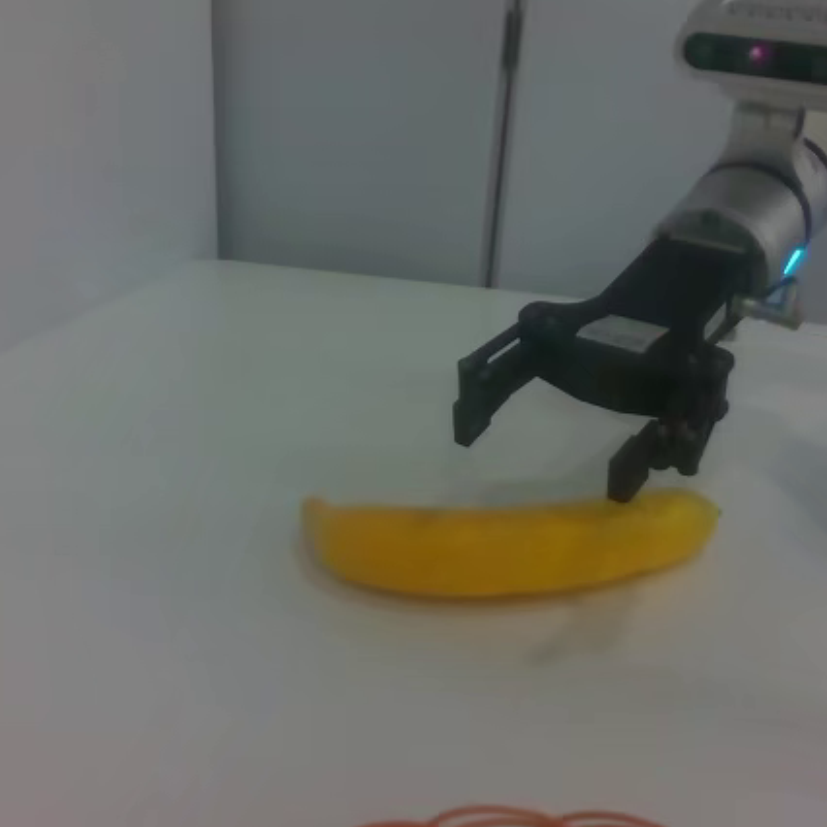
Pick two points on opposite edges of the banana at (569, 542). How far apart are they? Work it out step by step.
Real size ≈ 17.1 cm
Endpoints: (314, 550), (708, 539)
Size in the image = √((708 − 314)² + (550 − 539)²) = 394 px
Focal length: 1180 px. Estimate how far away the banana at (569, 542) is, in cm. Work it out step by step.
Distance from the camera = focal length × real size / size in the image = 1180 × 17.1 / 394 = 51.2 cm
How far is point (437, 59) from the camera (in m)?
0.915
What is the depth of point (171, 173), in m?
0.940
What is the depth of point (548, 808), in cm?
37.5
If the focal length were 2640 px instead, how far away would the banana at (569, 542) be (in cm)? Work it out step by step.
Distance from the camera = focal length × real size / size in the image = 2640 × 17.1 / 394 = 114.6 cm
